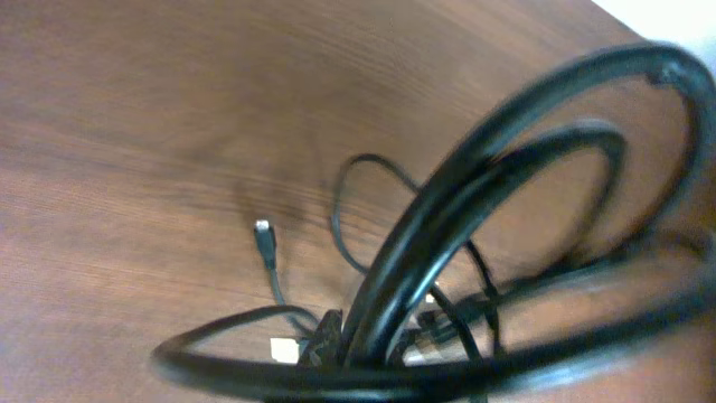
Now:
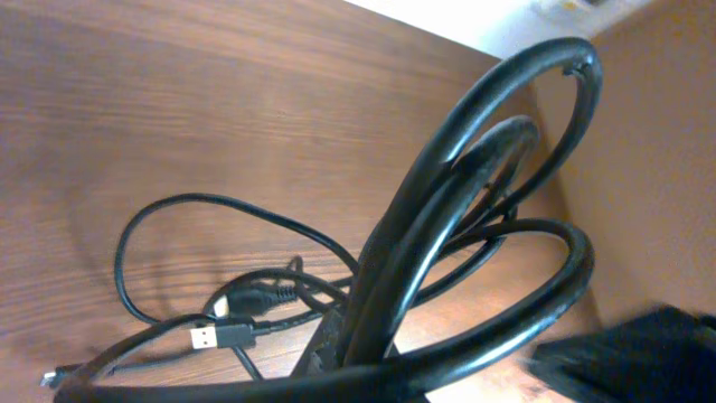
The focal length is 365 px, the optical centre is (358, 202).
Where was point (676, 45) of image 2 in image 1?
out of view
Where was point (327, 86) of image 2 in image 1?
[524, 73]
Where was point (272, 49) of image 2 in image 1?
[483, 20]
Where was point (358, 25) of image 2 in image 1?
[575, 16]
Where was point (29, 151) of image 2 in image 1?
[261, 59]
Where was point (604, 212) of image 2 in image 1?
out of view
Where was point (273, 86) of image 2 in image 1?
[473, 58]
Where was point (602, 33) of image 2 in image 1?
out of view
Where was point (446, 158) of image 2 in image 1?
moved
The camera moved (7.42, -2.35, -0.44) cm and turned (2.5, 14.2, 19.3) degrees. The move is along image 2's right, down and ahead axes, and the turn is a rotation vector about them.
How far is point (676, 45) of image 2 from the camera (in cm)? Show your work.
Match in image 1: out of view, so can't triangulate
Depth ≈ 67.9 cm
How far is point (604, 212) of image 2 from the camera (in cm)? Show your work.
Match in image 1: out of view, so can't triangulate
Depth ≈ 77.6 cm
